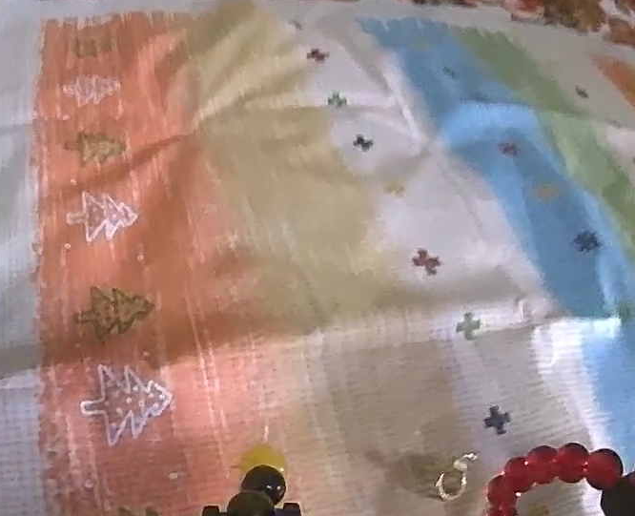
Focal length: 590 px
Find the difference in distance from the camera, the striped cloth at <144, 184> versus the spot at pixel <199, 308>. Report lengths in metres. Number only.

0.05

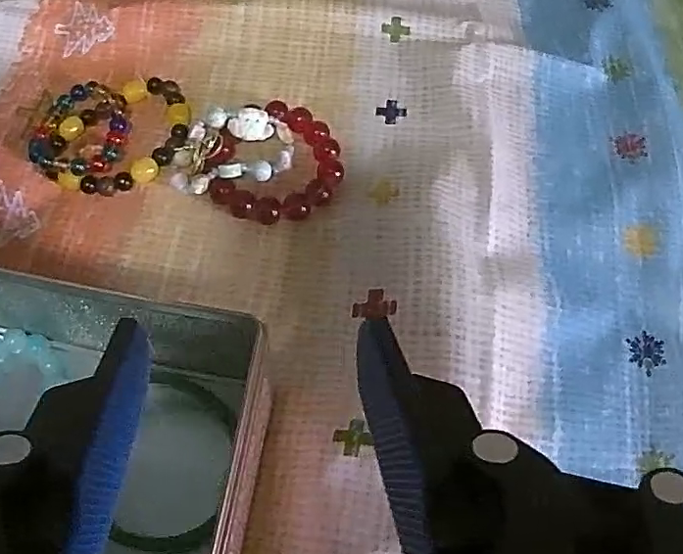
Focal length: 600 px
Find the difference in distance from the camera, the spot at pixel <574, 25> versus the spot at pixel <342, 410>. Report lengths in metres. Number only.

0.11

